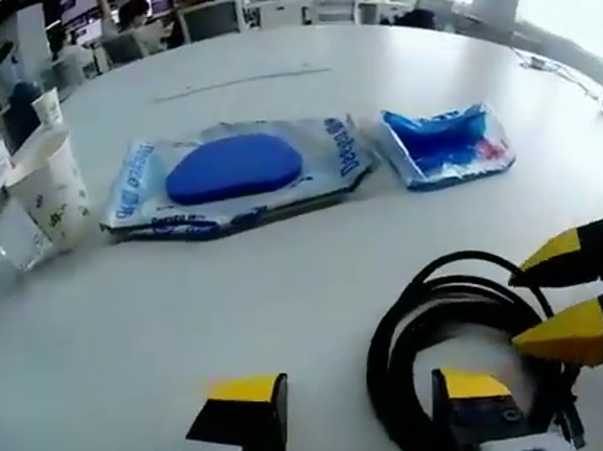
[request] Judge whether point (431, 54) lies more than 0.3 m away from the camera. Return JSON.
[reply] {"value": true}
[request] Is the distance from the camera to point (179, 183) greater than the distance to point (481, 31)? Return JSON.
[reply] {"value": false}
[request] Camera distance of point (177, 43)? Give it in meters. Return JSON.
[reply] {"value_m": 1.716}
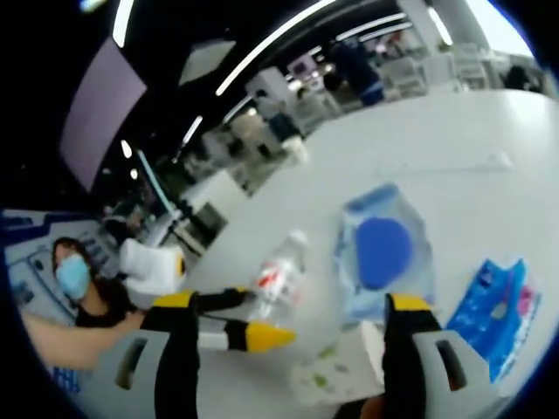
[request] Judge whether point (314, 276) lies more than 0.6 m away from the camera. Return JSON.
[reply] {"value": false}
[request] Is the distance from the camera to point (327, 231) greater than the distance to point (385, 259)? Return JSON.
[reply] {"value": true}
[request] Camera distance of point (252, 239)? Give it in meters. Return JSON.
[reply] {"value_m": 0.442}
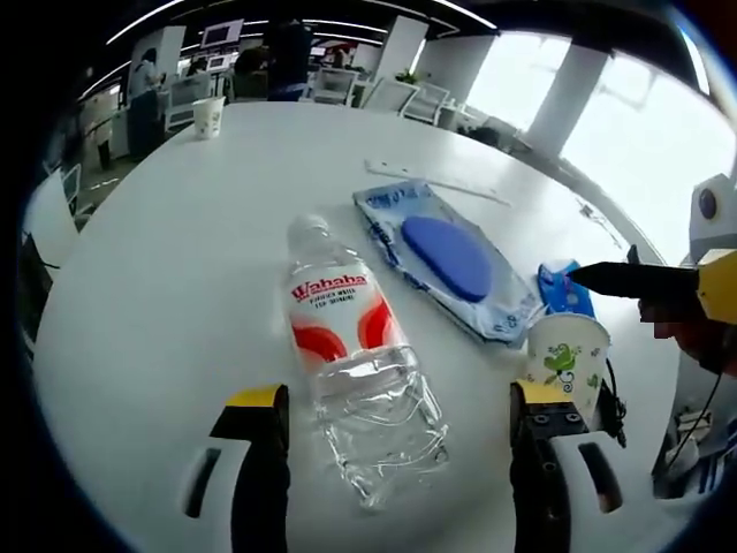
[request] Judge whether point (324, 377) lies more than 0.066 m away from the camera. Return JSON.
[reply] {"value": true}
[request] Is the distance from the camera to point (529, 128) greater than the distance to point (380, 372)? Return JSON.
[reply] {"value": true}
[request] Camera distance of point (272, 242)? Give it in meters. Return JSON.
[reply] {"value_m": 0.192}
